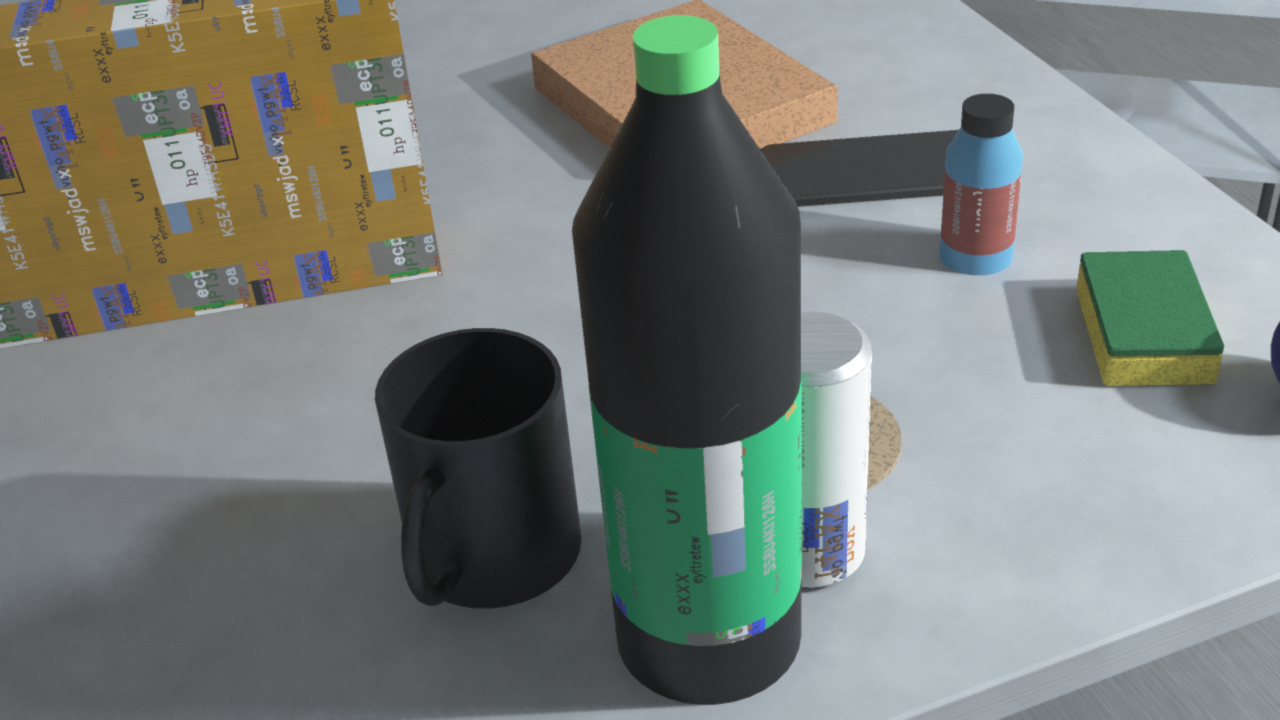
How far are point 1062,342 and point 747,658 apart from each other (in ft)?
1.045

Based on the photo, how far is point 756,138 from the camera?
107.6 cm

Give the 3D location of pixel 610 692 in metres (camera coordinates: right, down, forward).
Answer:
(-0.014, 0.153, 0.711)

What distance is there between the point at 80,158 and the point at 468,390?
29.2 cm

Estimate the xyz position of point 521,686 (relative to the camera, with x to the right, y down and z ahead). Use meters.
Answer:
(-0.055, 0.152, 0.718)

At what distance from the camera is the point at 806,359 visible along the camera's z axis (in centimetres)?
68.0

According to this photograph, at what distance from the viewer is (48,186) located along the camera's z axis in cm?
89.8

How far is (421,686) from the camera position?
0.722 meters

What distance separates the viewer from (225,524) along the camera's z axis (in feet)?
2.684

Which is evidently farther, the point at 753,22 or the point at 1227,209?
the point at 753,22

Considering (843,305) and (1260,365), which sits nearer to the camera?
(1260,365)

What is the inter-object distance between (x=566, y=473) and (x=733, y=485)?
0.144m

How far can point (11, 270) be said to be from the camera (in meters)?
0.926

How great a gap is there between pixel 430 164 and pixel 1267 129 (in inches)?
59.27

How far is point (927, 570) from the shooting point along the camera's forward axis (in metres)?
0.759

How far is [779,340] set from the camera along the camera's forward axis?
23.38 inches

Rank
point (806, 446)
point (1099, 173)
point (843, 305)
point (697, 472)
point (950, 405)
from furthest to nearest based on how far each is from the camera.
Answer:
point (1099, 173) → point (843, 305) → point (950, 405) → point (806, 446) → point (697, 472)
